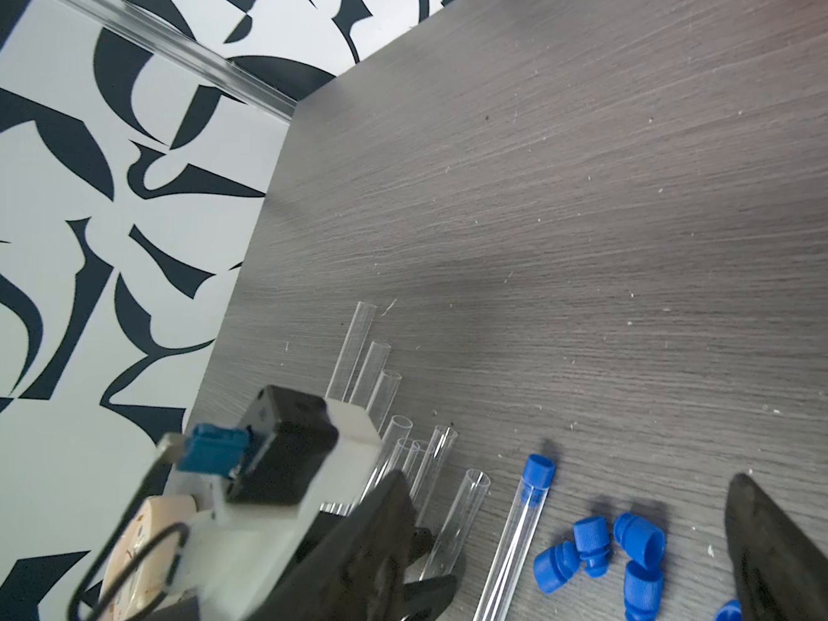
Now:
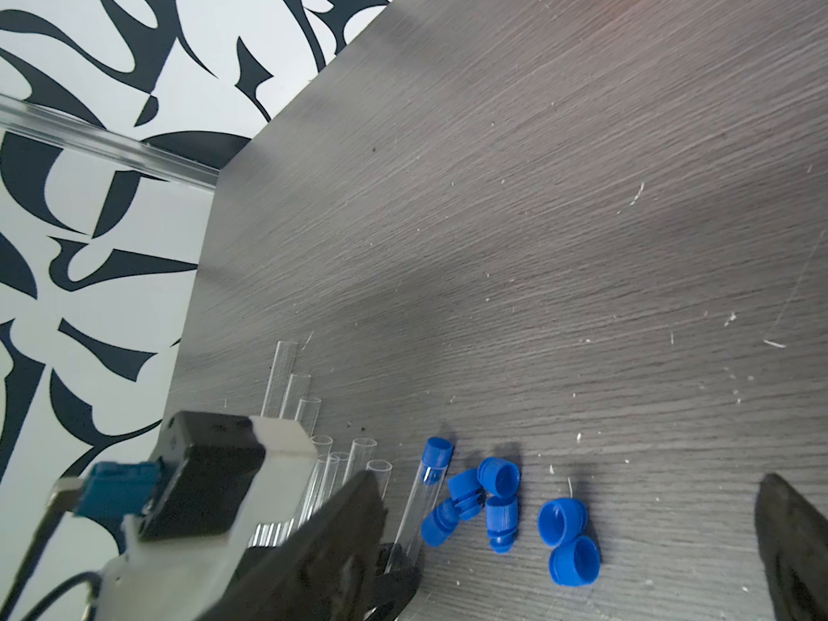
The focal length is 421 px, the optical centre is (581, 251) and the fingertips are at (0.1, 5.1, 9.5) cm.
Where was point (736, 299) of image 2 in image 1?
out of view
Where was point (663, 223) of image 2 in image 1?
out of view
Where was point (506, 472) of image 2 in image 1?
[655, 540]
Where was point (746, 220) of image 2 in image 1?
out of view
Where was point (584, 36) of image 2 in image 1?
[794, 39]
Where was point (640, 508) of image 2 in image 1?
out of view
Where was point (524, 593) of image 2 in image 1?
out of view
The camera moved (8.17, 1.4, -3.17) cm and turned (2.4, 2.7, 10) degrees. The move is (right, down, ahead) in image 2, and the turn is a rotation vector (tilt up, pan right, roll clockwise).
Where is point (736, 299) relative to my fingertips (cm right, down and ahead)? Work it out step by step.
Match in image 1: out of view, so can't triangulate
Estimated depth ≈ 17.3 cm
Right of the camera = (x − centre x) × depth / focal length = (736 − 581) × 17.3 / 421 = 6.4 cm
Down from the camera = (y − centre y) × depth / focal length = (299 − 251) × 17.3 / 421 = 2.0 cm
From the fingertips = (right, down, depth) − fingertips = (6.4, 2.0, 17.3) − (0.1, 5.1, 9.5) = (6.3, -3.1, 7.8) cm
Between the fingers? no
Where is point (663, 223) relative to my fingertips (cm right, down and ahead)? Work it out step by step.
Match in image 1: out of view, so can't triangulate
Estimated depth ≈ 20.2 cm
Right of the camera = (x − centre x) × depth / focal length = (663 − 581) × 20.2 / 421 = 3.9 cm
Down from the camera = (y − centre y) × depth / focal length = (223 − 251) × 20.2 / 421 = -1.3 cm
From the fingertips = (right, down, depth) − fingertips = (3.9, -1.3, 20.2) − (0.1, 5.1, 9.5) = (3.8, -6.4, 10.7) cm
Between the fingers? no
